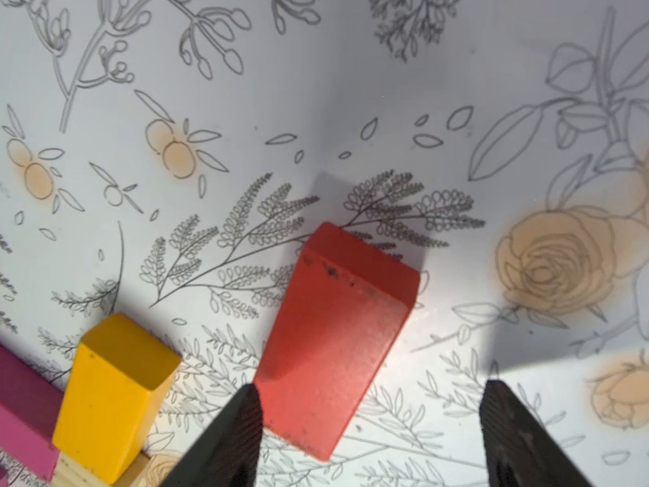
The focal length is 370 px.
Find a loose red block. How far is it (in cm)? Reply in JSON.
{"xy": [337, 334], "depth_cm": 9.2}
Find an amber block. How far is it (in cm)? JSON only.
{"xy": [113, 391], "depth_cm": 12.1}
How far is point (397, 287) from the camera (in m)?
0.089
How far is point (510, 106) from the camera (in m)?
0.081
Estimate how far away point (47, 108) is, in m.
0.113
